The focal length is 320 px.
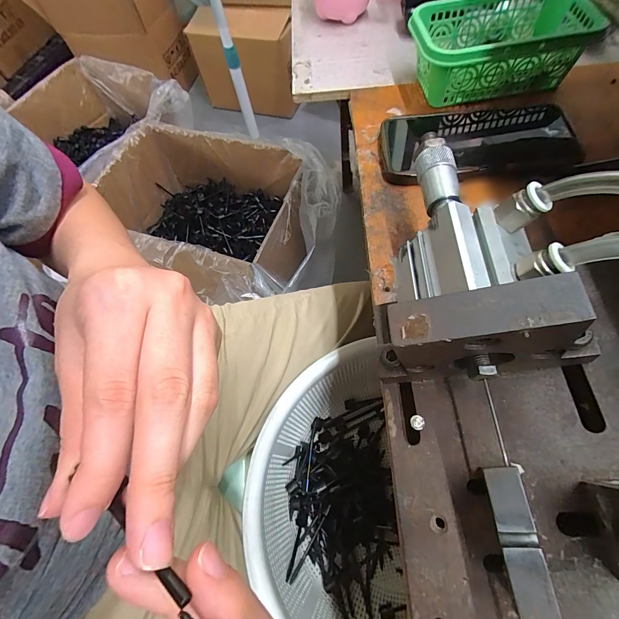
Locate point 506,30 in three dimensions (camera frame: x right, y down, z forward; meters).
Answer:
(0.207, -0.292, 0.324)

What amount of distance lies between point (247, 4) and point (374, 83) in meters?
1.345

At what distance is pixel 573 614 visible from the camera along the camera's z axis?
12.8 cm

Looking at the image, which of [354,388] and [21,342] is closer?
[21,342]

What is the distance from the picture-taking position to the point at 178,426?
0.116 metres

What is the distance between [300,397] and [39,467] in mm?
263

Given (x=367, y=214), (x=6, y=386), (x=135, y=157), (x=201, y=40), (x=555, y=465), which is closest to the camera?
(x=555, y=465)

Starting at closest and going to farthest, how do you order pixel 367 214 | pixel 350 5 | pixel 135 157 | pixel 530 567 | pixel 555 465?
pixel 530 567
pixel 555 465
pixel 367 214
pixel 350 5
pixel 135 157

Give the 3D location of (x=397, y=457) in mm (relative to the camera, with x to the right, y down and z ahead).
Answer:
(50, 81, 178)

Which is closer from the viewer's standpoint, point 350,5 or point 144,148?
point 350,5

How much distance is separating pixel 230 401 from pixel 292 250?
387 millimetres

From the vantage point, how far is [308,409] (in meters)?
0.439

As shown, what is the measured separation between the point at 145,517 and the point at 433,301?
125 millimetres

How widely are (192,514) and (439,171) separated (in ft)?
1.204

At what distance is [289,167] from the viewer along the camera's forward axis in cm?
74.8

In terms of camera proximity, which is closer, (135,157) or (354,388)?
(354,388)

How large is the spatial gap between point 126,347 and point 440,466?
6.24 inches

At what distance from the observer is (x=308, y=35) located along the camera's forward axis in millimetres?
415

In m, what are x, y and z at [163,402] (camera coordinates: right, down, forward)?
(-0.050, 0.032, 0.114)

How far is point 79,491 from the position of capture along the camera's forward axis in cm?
10.9

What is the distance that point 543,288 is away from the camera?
115 millimetres

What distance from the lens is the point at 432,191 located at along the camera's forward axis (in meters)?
0.194

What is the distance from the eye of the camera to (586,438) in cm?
14.7
